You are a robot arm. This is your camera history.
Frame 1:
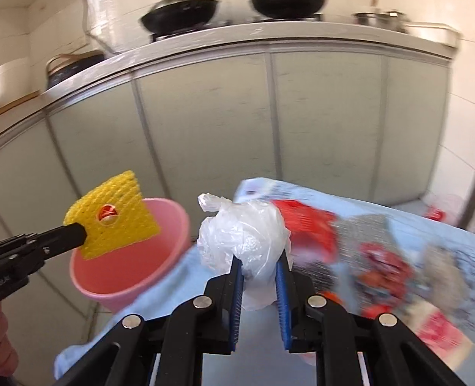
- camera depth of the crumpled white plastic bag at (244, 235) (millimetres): 117
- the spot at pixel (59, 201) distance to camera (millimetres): 660
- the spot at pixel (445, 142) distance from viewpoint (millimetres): 705
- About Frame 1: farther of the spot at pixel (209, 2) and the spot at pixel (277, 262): spot at pixel (209, 2)
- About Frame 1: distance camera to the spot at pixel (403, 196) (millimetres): 892
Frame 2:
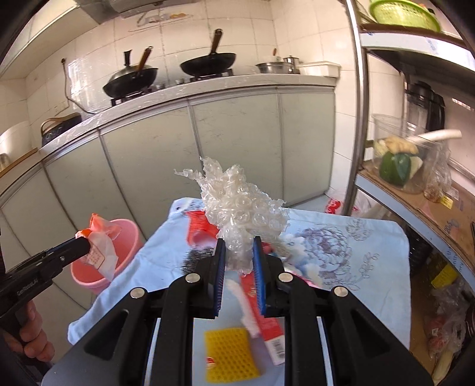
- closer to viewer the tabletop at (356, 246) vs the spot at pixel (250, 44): tabletop at (356, 246)
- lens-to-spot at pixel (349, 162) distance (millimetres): 893
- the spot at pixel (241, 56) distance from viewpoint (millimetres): 1039
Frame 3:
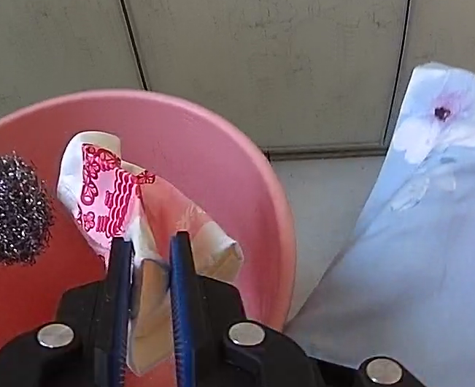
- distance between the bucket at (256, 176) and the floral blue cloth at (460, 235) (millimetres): 107
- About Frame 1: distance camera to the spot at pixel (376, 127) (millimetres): 701
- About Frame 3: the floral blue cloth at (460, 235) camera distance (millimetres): 201
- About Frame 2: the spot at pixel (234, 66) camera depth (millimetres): 1066
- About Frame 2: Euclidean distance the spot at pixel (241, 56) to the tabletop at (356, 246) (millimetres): 1349
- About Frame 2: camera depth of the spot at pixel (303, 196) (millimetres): 1088
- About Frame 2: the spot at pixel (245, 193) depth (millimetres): 133
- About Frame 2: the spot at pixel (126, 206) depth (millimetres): 744
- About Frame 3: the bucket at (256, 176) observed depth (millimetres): 222
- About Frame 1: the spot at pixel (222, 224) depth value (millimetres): 126
